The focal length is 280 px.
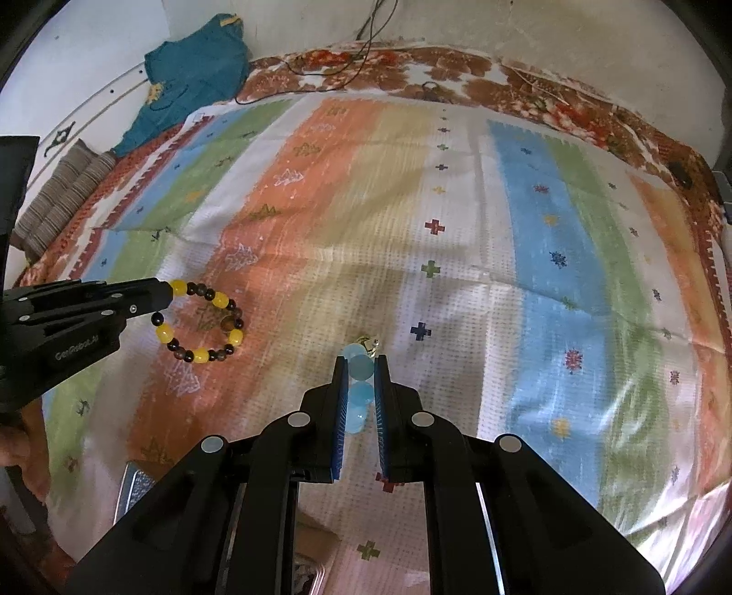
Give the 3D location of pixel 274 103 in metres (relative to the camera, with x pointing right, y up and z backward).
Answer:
(-0.196, 0.423, -0.477)

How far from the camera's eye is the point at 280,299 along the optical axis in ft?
0.80

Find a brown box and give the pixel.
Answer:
[315, 540]

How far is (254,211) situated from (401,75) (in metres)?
0.52

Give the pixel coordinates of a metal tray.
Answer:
(132, 492)

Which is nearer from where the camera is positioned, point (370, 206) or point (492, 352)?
point (492, 352)

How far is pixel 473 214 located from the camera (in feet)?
0.91

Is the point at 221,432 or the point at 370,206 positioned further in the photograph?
the point at 370,206

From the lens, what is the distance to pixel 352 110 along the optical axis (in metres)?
0.42

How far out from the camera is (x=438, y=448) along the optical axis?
65 millimetres

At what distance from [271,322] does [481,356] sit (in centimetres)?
17.5

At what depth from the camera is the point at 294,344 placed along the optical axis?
0.22 meters

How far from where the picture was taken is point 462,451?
0.06 m

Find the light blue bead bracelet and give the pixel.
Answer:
(359,389)

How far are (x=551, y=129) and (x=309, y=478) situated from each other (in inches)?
26.36

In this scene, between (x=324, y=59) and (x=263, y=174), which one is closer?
(x=263, y=174)

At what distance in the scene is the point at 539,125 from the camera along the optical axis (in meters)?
0.42

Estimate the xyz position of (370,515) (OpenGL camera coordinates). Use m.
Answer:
(0.004, -0.147, -0.151)

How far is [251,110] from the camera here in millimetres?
481

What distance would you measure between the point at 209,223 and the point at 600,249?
48.1cm
